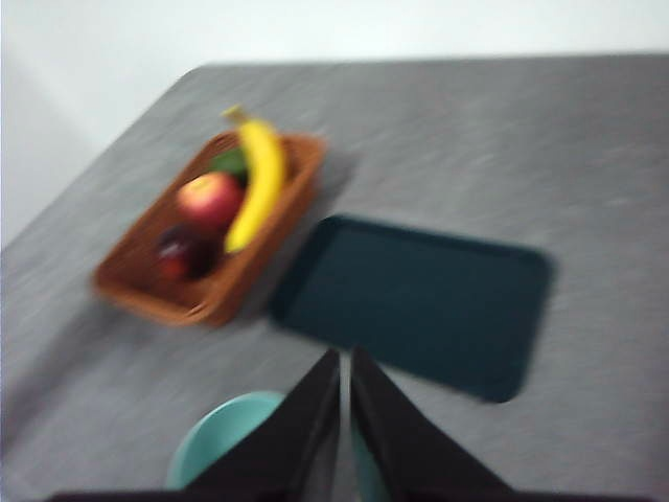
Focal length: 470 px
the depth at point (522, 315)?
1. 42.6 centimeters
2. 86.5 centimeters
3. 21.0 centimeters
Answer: 1
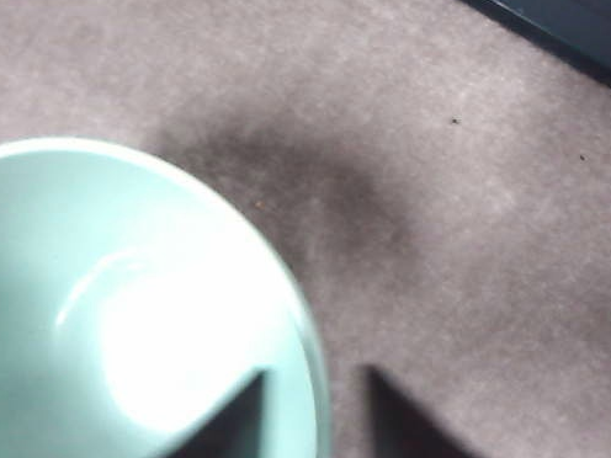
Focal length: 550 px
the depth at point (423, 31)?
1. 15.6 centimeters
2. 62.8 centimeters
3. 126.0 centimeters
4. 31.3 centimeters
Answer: 1
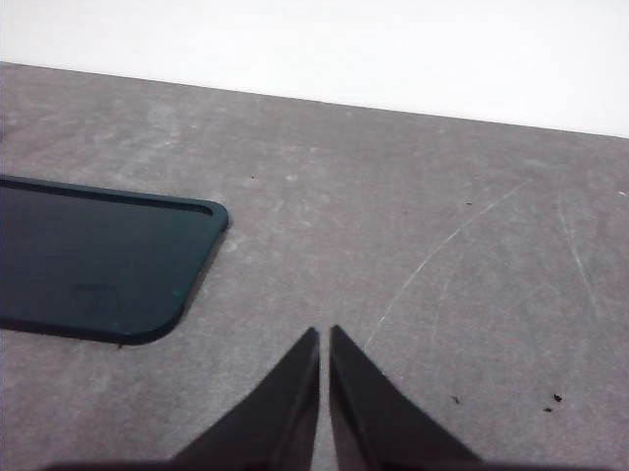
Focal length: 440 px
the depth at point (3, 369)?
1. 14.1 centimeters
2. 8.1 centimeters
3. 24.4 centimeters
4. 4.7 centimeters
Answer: 3
